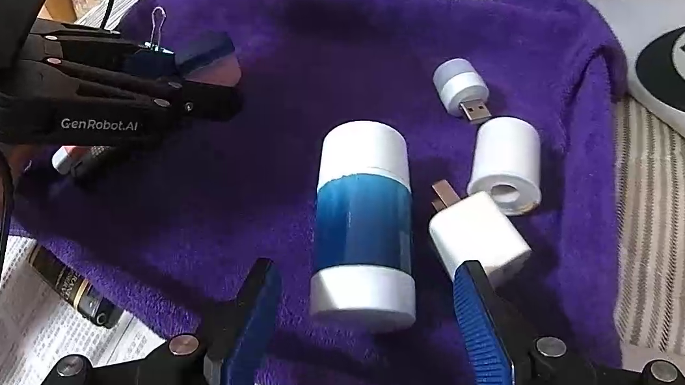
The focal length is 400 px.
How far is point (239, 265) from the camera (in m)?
0.163
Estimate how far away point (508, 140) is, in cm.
15.3
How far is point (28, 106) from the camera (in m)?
0.101
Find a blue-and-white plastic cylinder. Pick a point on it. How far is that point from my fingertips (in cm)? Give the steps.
Where the fingertips would meet: at (371, 276), depth ≈ 12.9 cm
Blue-and-white plastic cylinder: at (361, 285), depth ≈ 11.7 cm
Ahead = object depth − fingertip depth = 11.7 − 12.9 = -1.2 cm
Right of the fingertips ≈ -0.3 cm
Down from the fingertips ≈ 0.0 cm
Straight-line distance = √(ahead² + right² + down²) = √((-1.2)² + (-0.3)² + 0.0²) = 1.2 cm
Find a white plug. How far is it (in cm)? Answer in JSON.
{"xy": [470, 229], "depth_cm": 13.3}
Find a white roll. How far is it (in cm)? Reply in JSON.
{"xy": [506, 165], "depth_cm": 14.6}
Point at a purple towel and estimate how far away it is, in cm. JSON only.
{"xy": [170, 233], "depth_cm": 17.6}
